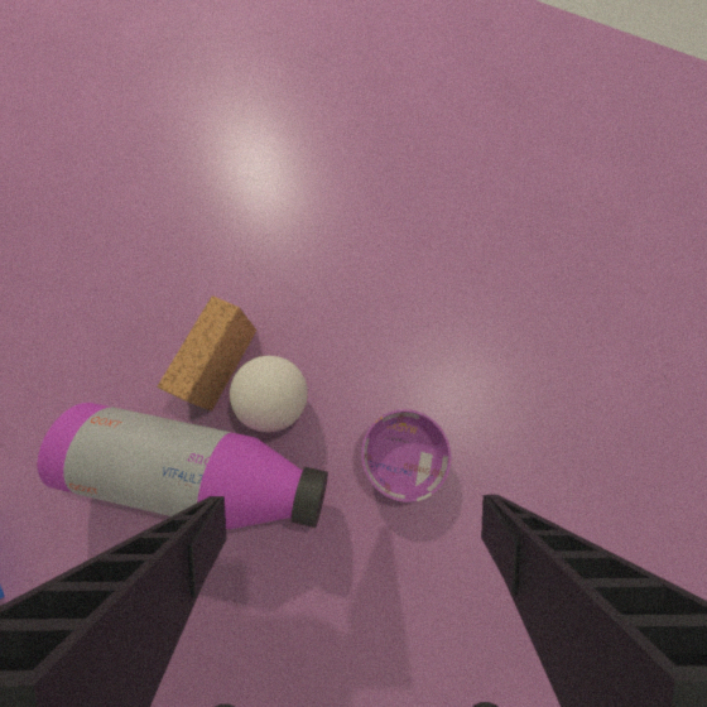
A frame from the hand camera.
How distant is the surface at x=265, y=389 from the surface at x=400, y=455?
9.3 cm
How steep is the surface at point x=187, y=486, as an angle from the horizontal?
14 degrees
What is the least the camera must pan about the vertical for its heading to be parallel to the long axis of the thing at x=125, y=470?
75 degrees
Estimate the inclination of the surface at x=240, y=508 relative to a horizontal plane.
37 degrees
